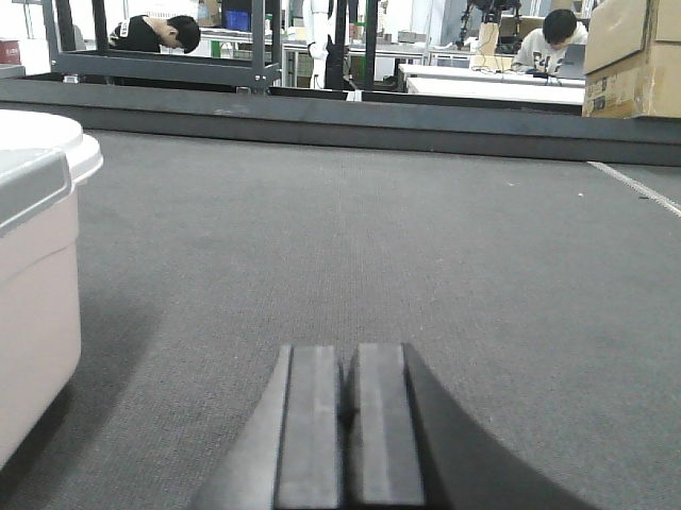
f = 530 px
The bin at (33, 308) is at a depth of 26.3 centimeters.
Measured from the camera, the surface at (380, 279) is 48.7 centimeters away.
The camera depth at the surface at (216, 378) is 34.0 centimeters.
In this image, the depth of the surface at (401, 414) is roughly 8.9 centimeters.
The surface at (627, 50) appears at a camera distance of 95.6 centimeters.
The photo places the surface at (346, 116) at a depth of 97.1 centimeters.
The surface at (216, 378) and the bin at (33, 308) sit about 12.0 centimeters from each other.
